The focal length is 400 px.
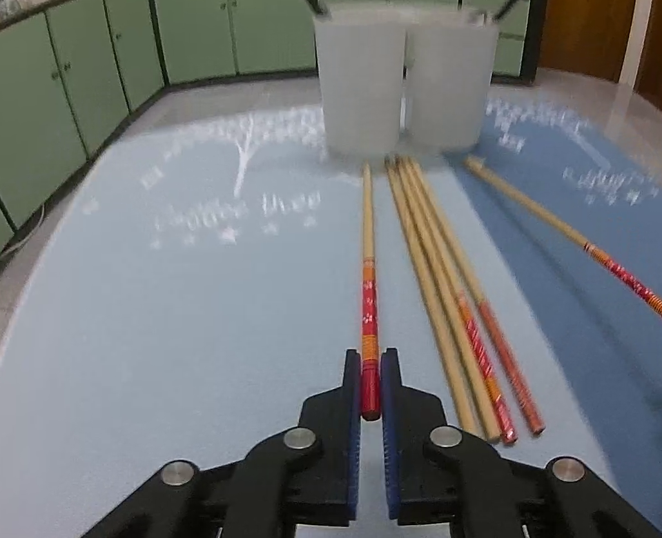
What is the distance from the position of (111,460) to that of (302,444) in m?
0.149

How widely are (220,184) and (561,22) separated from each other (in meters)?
2.756

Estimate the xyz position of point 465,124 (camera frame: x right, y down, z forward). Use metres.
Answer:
(0.117, -0.127, 0.317)

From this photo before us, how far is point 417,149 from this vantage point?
337 millimetres

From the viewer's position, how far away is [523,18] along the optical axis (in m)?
1.561

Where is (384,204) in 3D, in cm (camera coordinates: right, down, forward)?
(3.8, -4.6, 28.2)

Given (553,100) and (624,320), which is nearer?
(624,320)

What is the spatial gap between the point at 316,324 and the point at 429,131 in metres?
0.209

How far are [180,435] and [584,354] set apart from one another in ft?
0.702

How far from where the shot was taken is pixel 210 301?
0.229m

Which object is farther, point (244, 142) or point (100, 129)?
point (100, 129)

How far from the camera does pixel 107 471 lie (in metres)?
0.154

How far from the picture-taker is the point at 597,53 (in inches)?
79.06

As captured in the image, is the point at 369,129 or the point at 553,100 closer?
the point at 369,129

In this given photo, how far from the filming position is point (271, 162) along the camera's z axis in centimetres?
33.4

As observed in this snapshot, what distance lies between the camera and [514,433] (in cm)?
15.3

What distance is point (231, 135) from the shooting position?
0.379 metres

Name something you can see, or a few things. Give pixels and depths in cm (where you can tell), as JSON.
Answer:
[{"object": "chopstick", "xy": [367, 271]}, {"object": "light-blue mat", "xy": [111, 304], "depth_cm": 23.2}]
